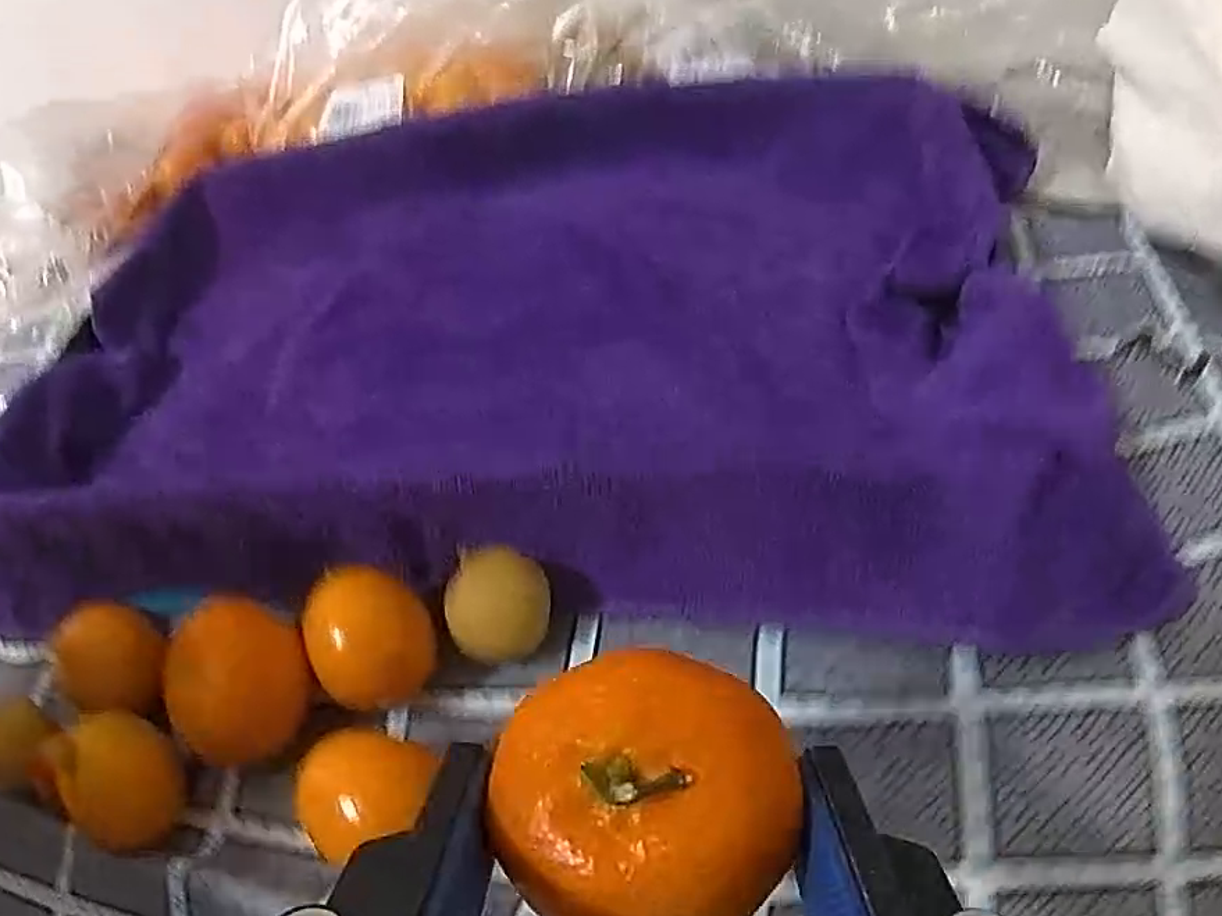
Operator: If the rule is 'grab the orange near 644,787 unless it is farther from the camera than the yellow fruit near 498,592', should the orange near 644,787 be grabbed?
Robot: yes
Operator: With equal real widths, which would appear narrower in the image: the yellow fruit near 498,592 or the orange near 644,787?
Robot: the yellow fruit
